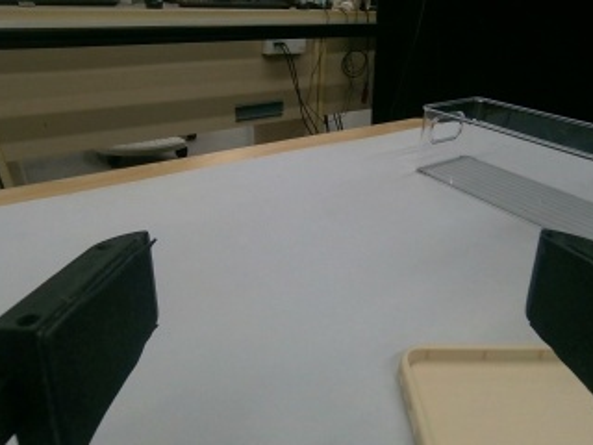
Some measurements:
### Looking at this photo, what's the depth of point [501, 99]? Give it in centimeters. A rough figure will do. Number only.
118

### Looking at this photo, what's the depth of the tray at pixel [534, 121]? Give it in centimeters. A rough figure will do. Number only.
42

### Looking at this photo, what's the depth of point [239, 236]? Give it in centimeters. A rough figure will do. Number only.
33

### Looking at this photo, what's the depth of point [221, 199]? Give it in centimeters. A rough figure will do. Number only.
39

